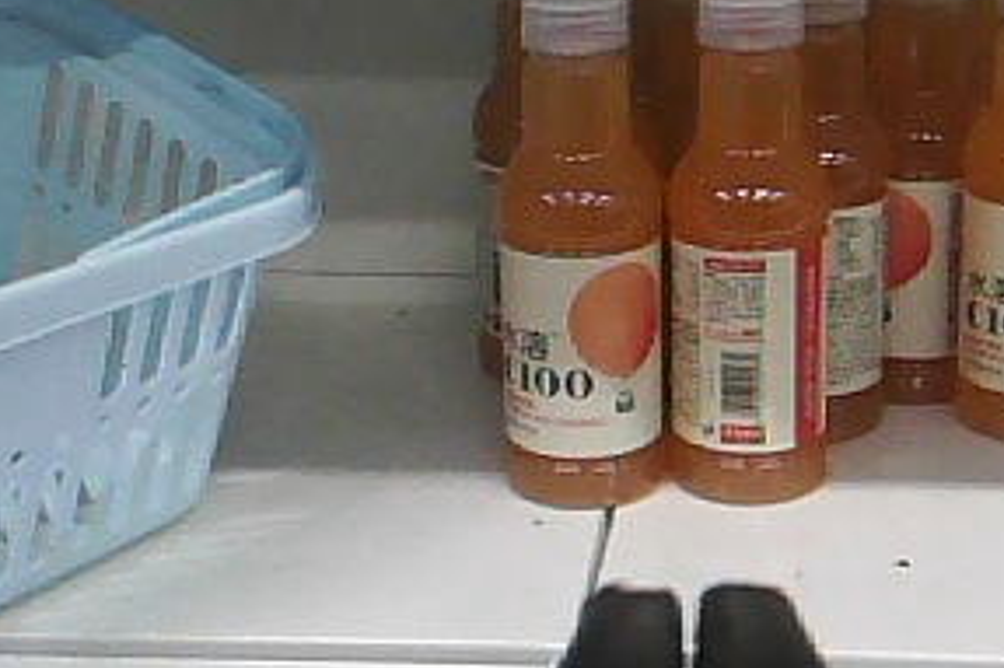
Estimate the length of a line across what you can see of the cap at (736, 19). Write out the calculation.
True size ≈ 3.8 cm
Endpoints: (697, 19), (802, 19)
Size in the image = 802 - 697 = 105 px
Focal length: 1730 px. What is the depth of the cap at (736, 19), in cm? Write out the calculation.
Distance from the camera = focal length * true size / size in the image = 1730 * 3.8 / 105 = 62.6 cm
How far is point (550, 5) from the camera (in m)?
0.629
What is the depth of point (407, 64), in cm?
86.8
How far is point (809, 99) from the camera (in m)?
0.688
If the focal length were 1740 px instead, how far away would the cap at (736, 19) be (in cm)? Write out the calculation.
Distance from the camera = focal length * true size / size in the image = 1740 * 3.8 / 105 = 63.0 cm
